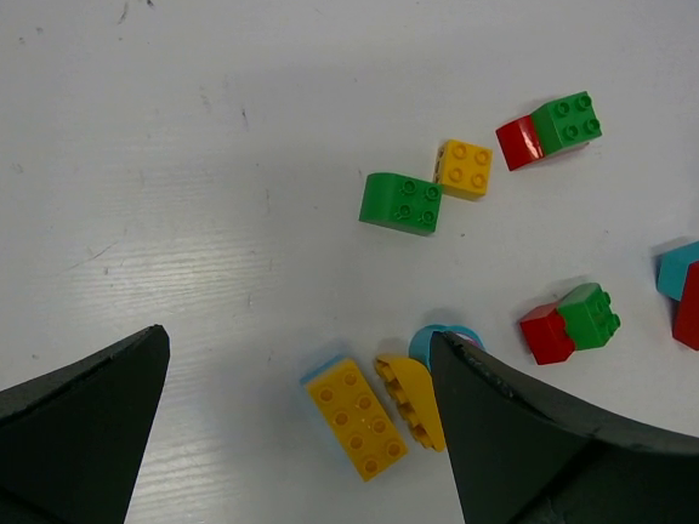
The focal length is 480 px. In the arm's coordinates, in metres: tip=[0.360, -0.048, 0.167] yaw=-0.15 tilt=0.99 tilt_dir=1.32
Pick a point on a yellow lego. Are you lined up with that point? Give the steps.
Yellow lego: at (461, 174)
Where the gripper would land, going straight down: (273, 333)
Offset right in the picture ≈ 0.119 m
Offset up in the picture ≈ 0.105 m
Picture right, in the arm's axes = (cos(yaw), sin(yaw)) = (cos(-0.15), sin(-0.15)) = (0.989, -0.149)
Picture up, in the arm's axes = (-sin(yaw), cos(yaw)) = (0.149, 0.989)
Move = offset right × picture right + offset up × picture up = 0.119 × (0.989, -0.149) + 0.105 × (0.149, 0.989) = (0.133, 0.086) m
Target = tip + move = (0.360, -0.048) + (0.133, 0.086) = (0.493, 0.038) m
Length of the move = √(0.133² + 0.086²) = 0.158 m
Lined up (within 0.02 m)? 0.158 ≥ 0.02, so no
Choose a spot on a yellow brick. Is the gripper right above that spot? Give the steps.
Yellow brick: at (340, 392)
Where the gripper would land, going straight down: (273, 333)
Offset right in the picture ≈ 0.036 m
Offset up in the picture ≈ -0.033 m
Picture right, in the arm's axes = (cos(yaw), sin(yaw)) = (cos(-0.15), sin(-0.15)) = (0.989, -0.149)
Picture up, in the arm's axes = (-sin(yaw), cos(yaw)) = (0.149, 0.989)
Move = offset right × picture right + offset up × picture up = 0.036 × (0.989, -0.149) + (-0.033) × (0.149, 0.989) = (0.031, -0.038) m
Target = tip + move = (0.360, -0.048) + (0.031, -0.038) = (0.391, -0.086) m
Length of the move = √(0.031² + (-0.038)²) = 0.049 m
Lined up (within 0.02 m)? 0.049 ≥ 0.02, so no
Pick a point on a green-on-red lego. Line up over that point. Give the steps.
Green-on-red lego: at (591, 323)
Where the gripper would land, going straight down: (273, 333)
Offset right in the picture ≈ 0.198 m
Offset up in the picture ≈ 0.009 m
Picture right, in the arm's axes = (cos(yaw), sin(yaw)) = (cos(-0.15), sin(-0.15)) = (0.989, -0.149)
Picture up, in the arm's axes = (-sin(yaw), cos(yaw)) = (0.149, 0.989)
Move = offset right × picture right + offset up × picture up = 0.198 × (0.989, -0.149) + 0.009 × (0.149, 0.989) = (0.197, -0.021) m
Target = tip + move = (0.360, -0.048) + (0.197, -0.021) = (0.557, -0.069) m
Length of the move = √(0.197² + (-0.021)²) = 0.198 m
Lined up to begin with (within 0.02 m)? 0.198 ≥ 0.02, so no
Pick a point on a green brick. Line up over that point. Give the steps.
Green brick: at (403, 204)
Where the gripper would land, going straight down: (273, 333)
Offset right in the picture ≈ 0.079 m
Offset up in the picture ≈ 0.082 m
Picture right, in the arm's axes = (cos(yaw), sin(yaw)) = (cos(-0.15), sin(-0.15)) = (0.989, -0.149)
Picture up, in the arm's axes = (-sin(yaw), cos(yaw)) = (0.149, 0.989)
Move = offset right × picture right + offset up × picture up = 0.079 × (0.989, -0.149) + 0.082 × (0.149, 0.989) = (0.090, 0.069) m
Target = tip + move = (0.360, -0.048) + (0.090, 0.069) = (0.450, 0.021) m
Length of the move = √(0.090² + 0.069²) = 0.113 m
Lined up to begin with (within 0.02 m)? 0.113 ≥ 0.02, so no
